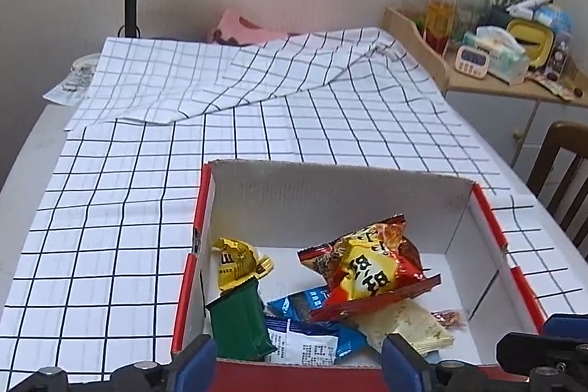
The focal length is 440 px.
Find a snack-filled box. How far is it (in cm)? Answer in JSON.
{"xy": [282, 207], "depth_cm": 44.8}
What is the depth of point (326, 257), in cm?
38.8
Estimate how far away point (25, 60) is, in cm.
87.8
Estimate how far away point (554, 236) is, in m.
0.561
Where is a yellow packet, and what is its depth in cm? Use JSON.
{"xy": [240, 259], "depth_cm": 42.8}
